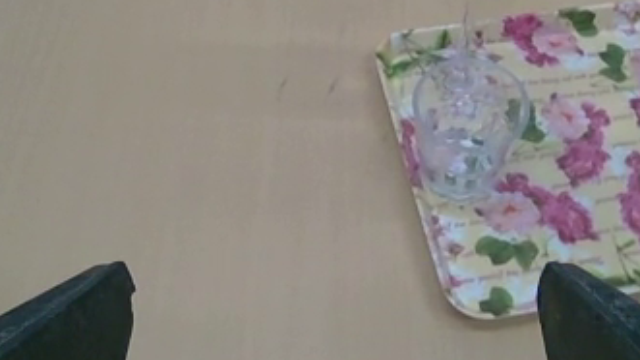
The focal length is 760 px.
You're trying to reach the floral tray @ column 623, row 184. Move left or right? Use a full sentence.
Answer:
To line up with the floral tray @ column 623, row 184, the gripper must shift right.
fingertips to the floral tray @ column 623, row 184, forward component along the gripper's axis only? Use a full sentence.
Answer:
The floral tray @ column 623, row 184 lies ahead of the gripper tips, along the gripper axis, by 0.220 m.
